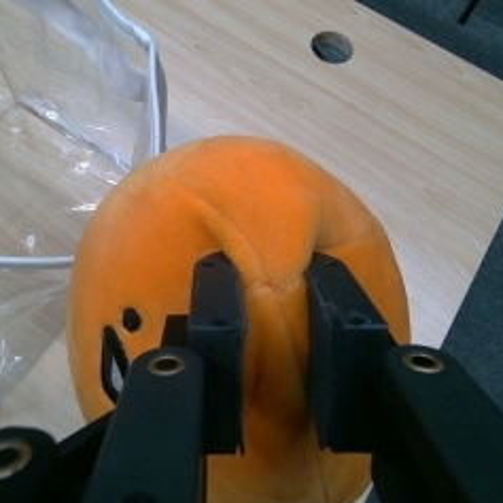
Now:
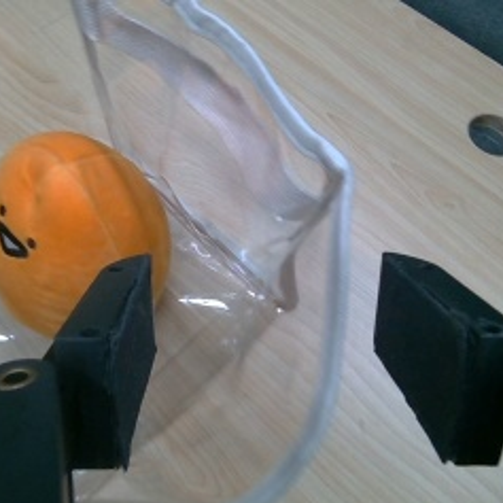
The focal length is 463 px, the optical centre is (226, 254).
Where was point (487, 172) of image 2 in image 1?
[327, 77]
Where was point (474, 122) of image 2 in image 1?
[316, 39]
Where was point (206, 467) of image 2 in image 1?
hidden
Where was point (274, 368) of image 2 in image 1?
hidden
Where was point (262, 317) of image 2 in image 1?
hidden
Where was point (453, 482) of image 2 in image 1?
hidden
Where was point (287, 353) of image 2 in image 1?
hidden
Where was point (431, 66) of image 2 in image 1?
out of view
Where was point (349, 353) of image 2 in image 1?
hidden
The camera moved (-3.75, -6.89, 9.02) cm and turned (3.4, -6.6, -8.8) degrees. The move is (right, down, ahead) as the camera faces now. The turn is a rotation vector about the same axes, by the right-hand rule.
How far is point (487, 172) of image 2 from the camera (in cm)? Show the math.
In image 1: (327, 77)
Lens distortion: small
Corrected for the turn = (327, 77) rotated by (-3.4, 6.6, 8.8) degrees = (406, 124)
Disparity in x = 406 − 487 = -81 px
Pixels from centre = 406 − 226 = 180 px
Depth = (focal length × move right − pixels from centre × move ahead) ÷ disparity = (463 × (-3.75) − 180 × 9.02) ÷ (-81) = (-1736.25 − 1623.6) ÷ (-81) = -3359.85 ÷ (-81) = 41.5 cm
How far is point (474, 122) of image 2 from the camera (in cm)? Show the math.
In image 1: (316, 39)
Lens distortion: small
Corrected for the turn = (316, 39) rotated by (-3.4, 6.6, 8.8) degrees = (400, 85)
Disparity in x = 400 − 474 = -74 px
Pixels from centre = 400 − 226 = 174 px
Depth = (focal length × move right − pixels from centre × move ahead) ÷ disparity = (463 × (-3.75) − 174 × 9.02) ÷ (-74) = (-1736.25 − 1569.48) ÷ (-74) = -3305.73 ÷ (-74) = 44.7 cm
